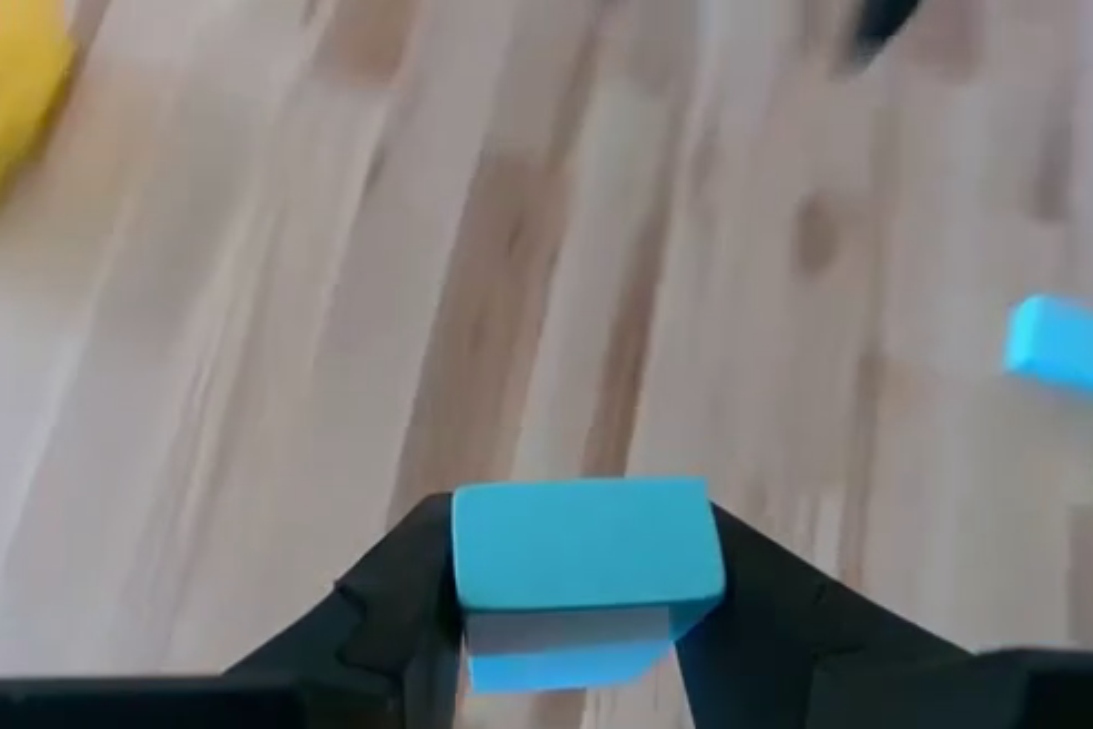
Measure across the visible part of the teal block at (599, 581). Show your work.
Actual span ≈ 3.0 cm
Endpoints: (457, 591), (725, 573)
Span in pixels = √((725 − 457)² + (591 − 573)²) = 269 px
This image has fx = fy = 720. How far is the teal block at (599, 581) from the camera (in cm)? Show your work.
Depth = focal length × actual span ÷ span in pixels = 720 × 3.0 ÷ 269 = 8.0 cm
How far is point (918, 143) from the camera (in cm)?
33.3
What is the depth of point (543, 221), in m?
0.313
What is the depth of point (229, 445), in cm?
28.3
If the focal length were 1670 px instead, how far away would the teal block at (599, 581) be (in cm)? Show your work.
Depth = focal length × actual span ÷ span in pixels = 1670 × 3.0 ÷ 269 = 18.6 cm
